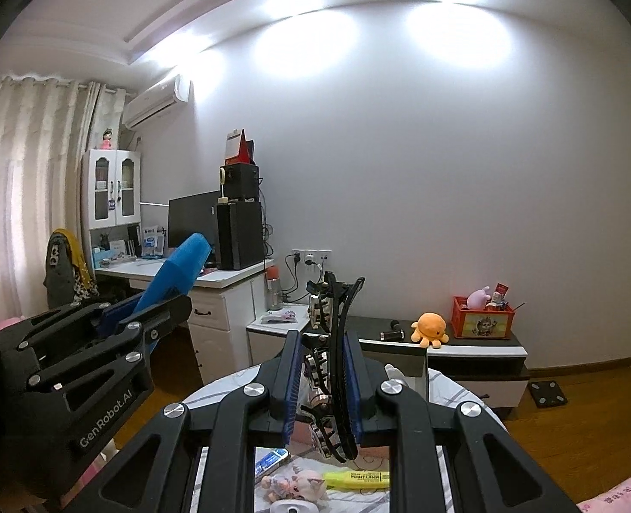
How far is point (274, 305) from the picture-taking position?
5.042 ft

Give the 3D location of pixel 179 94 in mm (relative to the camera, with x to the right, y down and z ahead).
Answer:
(-1080, -1308, 1615)

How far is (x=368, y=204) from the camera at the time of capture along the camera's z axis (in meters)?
1.397

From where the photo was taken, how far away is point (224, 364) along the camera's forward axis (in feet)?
4.095

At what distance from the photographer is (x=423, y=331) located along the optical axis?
3.691ft

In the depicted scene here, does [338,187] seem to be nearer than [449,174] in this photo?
No

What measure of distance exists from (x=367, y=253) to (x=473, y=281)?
24.48 inches

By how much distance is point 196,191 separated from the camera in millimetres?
1781

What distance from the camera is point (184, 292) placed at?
0.491 feet

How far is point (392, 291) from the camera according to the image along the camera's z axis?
1.426 meters

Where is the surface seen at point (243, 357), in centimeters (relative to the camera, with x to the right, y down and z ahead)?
(-38.6, 52.9, 129.9)

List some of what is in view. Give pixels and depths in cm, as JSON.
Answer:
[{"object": "bed", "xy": [454, 391], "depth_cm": 37.7}, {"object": "black hair clip", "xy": [332, 365], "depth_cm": 10.0}, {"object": "yellow highlighter", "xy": [358, 479], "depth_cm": 22.4}, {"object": "little doll", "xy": [297, 486], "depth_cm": 19.7}]

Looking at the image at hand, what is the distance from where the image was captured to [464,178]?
3.939 feet

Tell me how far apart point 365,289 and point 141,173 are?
7.218 feet

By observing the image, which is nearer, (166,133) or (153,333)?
(153,333)

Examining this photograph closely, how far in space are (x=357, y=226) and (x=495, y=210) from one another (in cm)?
78.9

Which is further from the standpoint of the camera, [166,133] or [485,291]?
[166,133]

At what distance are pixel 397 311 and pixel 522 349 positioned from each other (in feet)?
2.447
